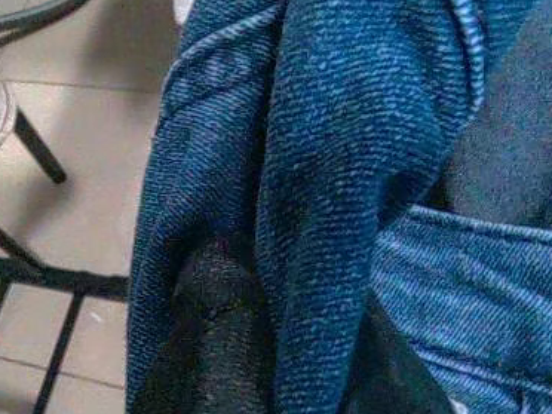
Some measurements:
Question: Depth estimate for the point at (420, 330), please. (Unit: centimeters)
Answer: 11.1

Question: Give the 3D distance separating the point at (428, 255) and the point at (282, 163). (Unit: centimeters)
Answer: 5.3

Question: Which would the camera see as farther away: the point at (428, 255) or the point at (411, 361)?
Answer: point at (428, 255)

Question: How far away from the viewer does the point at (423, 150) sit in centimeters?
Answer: 6.4

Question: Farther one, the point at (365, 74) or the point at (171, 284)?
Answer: point at (171, 284)

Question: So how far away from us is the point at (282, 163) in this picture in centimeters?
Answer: 6.7

